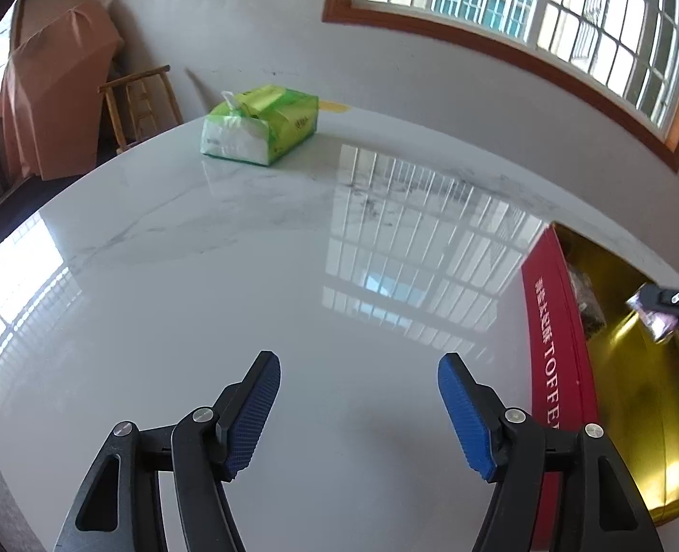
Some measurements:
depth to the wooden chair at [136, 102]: 99.2 centimeters
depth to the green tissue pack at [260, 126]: 26.5 centimeters
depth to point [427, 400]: 13.8 centimeters
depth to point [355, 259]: 20.6 centimeters
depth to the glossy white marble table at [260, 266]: 19.1 centimeters
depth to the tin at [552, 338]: 13.9 centimeters
